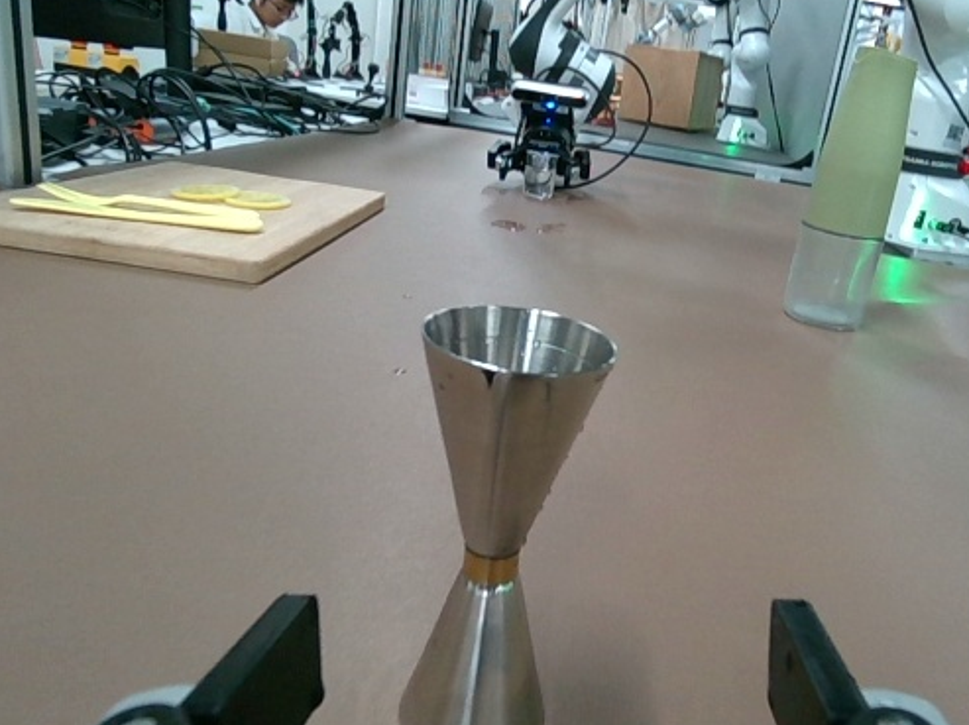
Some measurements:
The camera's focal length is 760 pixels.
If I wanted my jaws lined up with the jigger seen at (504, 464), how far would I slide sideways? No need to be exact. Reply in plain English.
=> I need to move sideways to line up with the jigger seen at (504, 464), and the move is 1 cm left.
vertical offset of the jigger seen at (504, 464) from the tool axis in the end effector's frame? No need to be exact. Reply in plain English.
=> The gripper's vertical error to the jigger seen at (504, 464), expressed in its own frame, is 3 cm up.
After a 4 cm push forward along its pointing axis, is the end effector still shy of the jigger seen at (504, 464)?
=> nope
